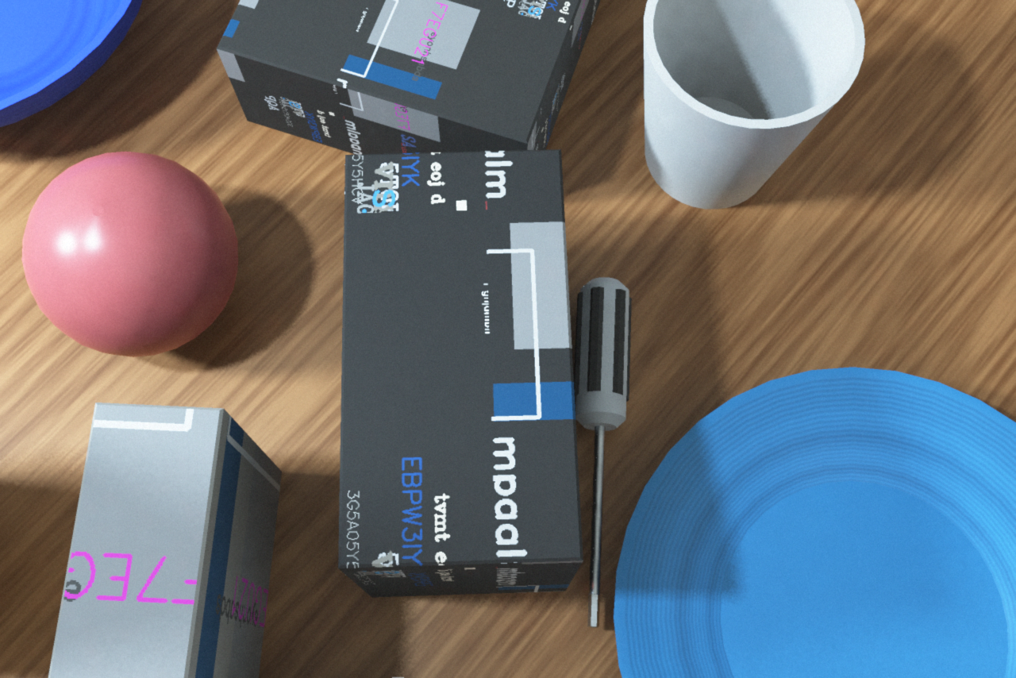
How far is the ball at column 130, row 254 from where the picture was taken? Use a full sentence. The ball at column 130, row 254 appears at a camera distance of 12.8 inches.
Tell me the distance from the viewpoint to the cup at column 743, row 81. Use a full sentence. Looking through the camera, the cup at column 743, row 81 is about 15.7 inches away.
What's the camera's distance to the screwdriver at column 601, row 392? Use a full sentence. The distance from the camera to the screwdriver at column 601, row 392 is 14.2 inches.
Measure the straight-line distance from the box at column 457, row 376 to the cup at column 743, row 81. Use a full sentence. The straight-line distance between the box at column 457, row 376 and the cup at column 743, row 81 is 7.0 inches.
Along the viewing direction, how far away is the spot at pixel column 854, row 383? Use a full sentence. From the viewpoint of this photo, the spot at pixel column 854, row 383 is 14.3 inches away.
